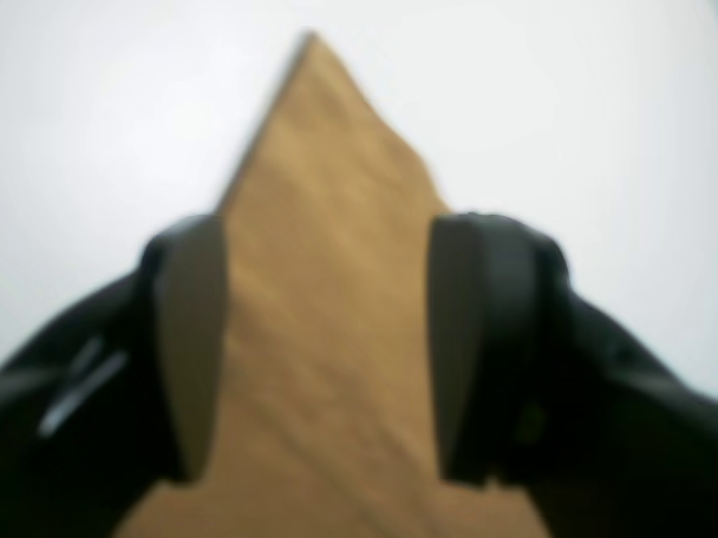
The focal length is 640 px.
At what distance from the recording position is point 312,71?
273 millimetres

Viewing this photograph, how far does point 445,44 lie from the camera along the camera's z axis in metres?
0.332

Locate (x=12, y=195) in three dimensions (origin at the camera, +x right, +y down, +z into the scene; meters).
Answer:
(-0.105, -0.022, 0.193)

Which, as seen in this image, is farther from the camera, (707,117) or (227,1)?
(707,117)

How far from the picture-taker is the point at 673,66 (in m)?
0.500

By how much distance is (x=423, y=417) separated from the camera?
29.1cm

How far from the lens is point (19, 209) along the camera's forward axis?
19.3 cm

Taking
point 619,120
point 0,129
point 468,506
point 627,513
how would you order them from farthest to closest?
point 619,120, point 468,506, point 0,129, point 627,513

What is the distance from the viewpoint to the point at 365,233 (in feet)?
0.917

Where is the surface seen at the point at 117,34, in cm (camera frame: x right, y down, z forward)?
(-8.3, -8.0, 22.1)

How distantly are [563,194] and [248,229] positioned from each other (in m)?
0.217

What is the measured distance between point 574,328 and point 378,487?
0.203m

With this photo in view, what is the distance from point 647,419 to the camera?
7.0cm

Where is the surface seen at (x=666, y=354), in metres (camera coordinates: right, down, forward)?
(0.212, 0.060, 0.447)

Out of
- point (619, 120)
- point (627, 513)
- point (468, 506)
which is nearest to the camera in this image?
point (627, 513)

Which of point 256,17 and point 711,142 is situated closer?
point 256,17

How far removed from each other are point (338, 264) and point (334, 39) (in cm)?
9.9

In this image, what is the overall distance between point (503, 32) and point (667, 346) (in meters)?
0.243

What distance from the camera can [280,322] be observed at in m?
0.247

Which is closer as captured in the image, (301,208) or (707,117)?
(301,208)

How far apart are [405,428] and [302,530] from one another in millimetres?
67

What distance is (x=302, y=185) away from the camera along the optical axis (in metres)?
0.261
